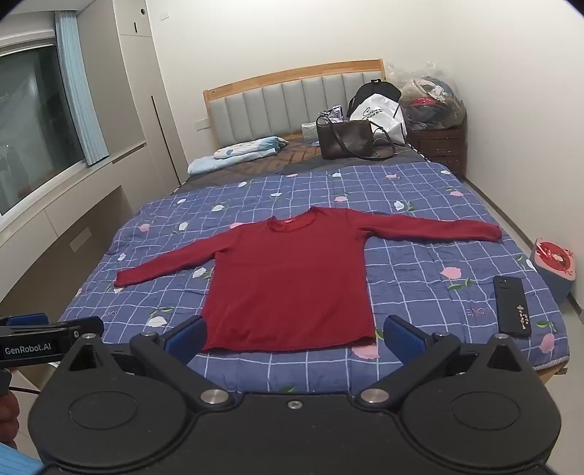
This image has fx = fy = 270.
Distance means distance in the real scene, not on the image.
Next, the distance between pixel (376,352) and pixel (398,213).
51 centimetres

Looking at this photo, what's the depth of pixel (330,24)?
171 centimetres

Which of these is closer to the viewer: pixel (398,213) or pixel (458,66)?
Pixel (398,213)

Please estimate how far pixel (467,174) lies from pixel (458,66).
99 centimetres

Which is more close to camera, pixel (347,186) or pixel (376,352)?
Pixel (376,352)

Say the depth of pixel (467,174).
205 centimetres

